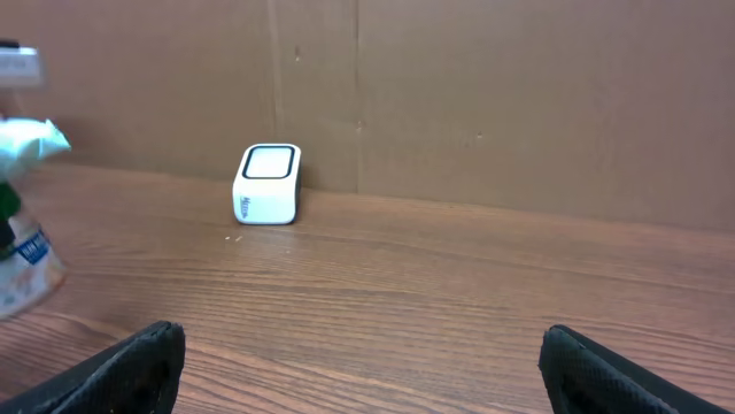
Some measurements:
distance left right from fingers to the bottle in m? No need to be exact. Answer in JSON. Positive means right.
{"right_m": -0.23}
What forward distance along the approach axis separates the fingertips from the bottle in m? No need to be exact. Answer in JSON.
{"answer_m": 0.14}
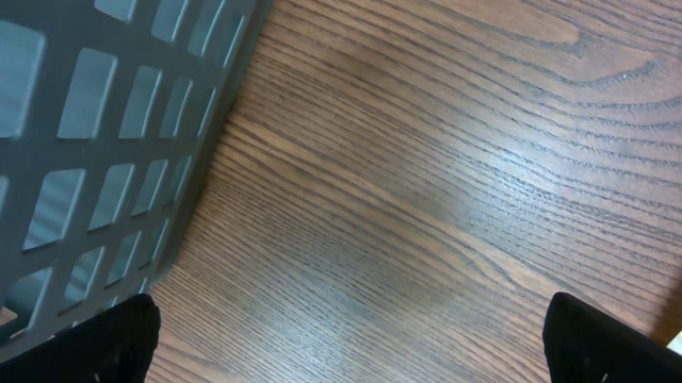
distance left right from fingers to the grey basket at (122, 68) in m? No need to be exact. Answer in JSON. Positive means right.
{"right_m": -0.07}
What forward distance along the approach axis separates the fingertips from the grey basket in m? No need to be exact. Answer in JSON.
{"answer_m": 0.04}
